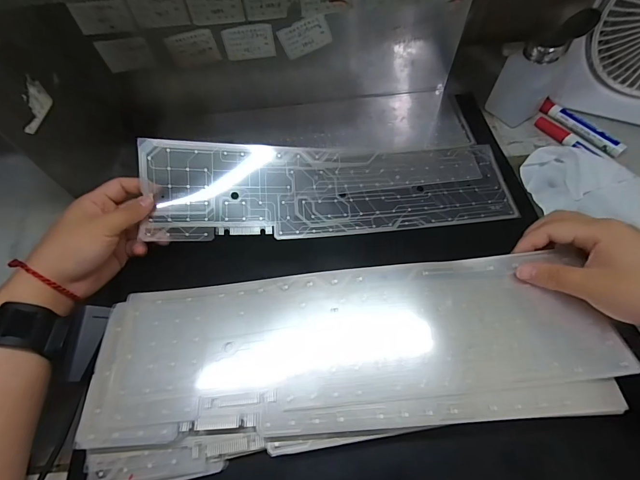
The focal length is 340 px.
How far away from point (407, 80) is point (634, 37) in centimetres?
25.1

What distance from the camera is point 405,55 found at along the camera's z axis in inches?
17.32

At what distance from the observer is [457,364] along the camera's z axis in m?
0.270

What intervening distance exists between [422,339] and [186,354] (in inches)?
7.87

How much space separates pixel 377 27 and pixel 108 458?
512mm

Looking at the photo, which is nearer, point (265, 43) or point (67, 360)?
point (67, 360)

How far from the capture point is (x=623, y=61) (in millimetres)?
400

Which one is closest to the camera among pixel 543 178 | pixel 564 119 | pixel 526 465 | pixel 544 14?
pixel 526 465

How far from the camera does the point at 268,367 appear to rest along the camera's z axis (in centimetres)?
28.0

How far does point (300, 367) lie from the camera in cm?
27.6

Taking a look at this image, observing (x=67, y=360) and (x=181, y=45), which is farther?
(x=181, y=45)

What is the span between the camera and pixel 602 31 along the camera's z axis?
0.389m

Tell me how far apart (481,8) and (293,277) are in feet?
1.831

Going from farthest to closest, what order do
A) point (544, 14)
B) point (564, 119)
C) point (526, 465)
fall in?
point (544, 14), point (564, 119), point (526, 465)

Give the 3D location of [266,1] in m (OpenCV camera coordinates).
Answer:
(-0.060, -0.267, 0.377)

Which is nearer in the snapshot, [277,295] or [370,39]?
[277,295]

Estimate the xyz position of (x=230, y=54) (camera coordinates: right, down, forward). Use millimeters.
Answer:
(-113, -233, 424)

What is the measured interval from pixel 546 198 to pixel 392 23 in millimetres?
276

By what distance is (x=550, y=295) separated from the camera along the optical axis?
11.77 inches

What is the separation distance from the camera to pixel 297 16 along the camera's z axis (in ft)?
1.283

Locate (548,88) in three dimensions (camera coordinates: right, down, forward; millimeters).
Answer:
(302, -199, 444)

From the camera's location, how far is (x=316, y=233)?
0.381m

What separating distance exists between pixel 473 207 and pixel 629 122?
0.260m
